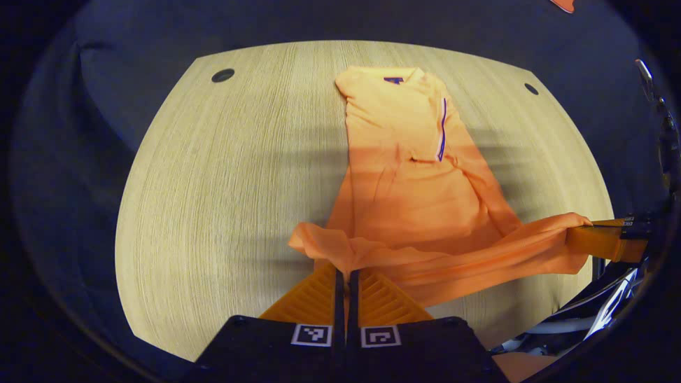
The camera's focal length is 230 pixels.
Q: Are the camera and pixel (409, 185) separated by more than 68 cm?
Options: No | Yes
A: No
Q: How far does the camera sit from the dark booth wall at pixel (347, 7)?
Options: 18 cm | 33 cm
A: 33 cm
Q: How far into the scene is the table at pixel (227, 197), counting from the camera?
Options: 3 cm | 14 cm | 30 cm | 7 cm
A: 30 cm
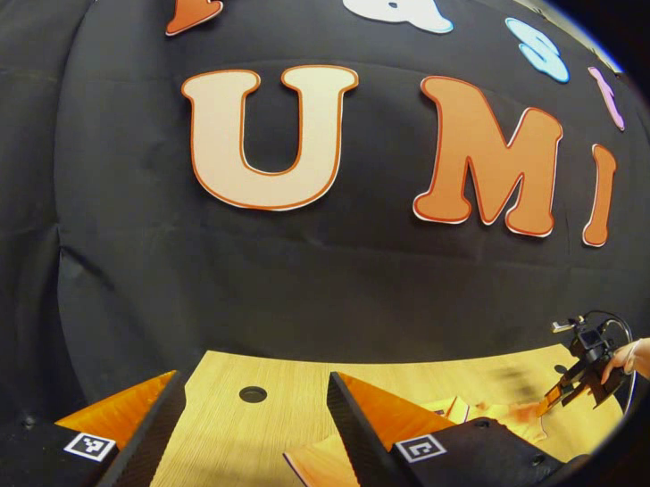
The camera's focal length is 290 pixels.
Q: Are the camera and pixel (324, 74) separated by more than 96 cm?
Options: Yes | No
A: No
Q: How far does the camera sit from pixel (67, 176)?
Options: 39 cm | 59 cm
A: 39 cm
Q: How far into the scene is pixel (54, 415), counting from the camera?
Options: 66 cm | 31 cm
A: 31 cm
